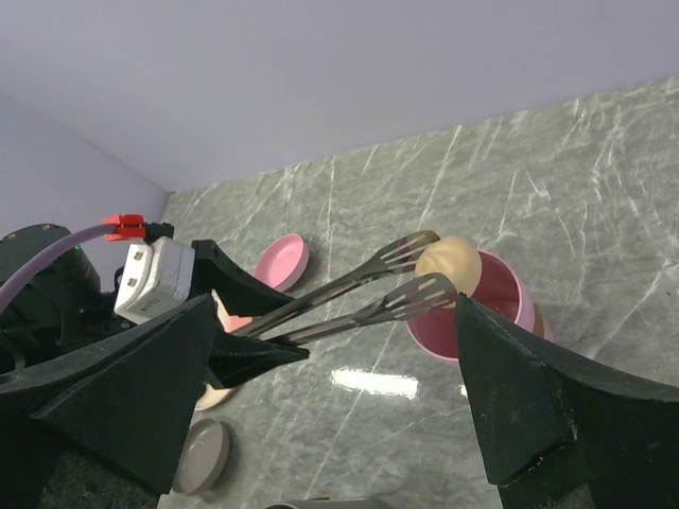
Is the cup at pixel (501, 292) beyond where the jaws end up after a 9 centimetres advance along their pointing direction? yes
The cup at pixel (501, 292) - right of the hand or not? yes
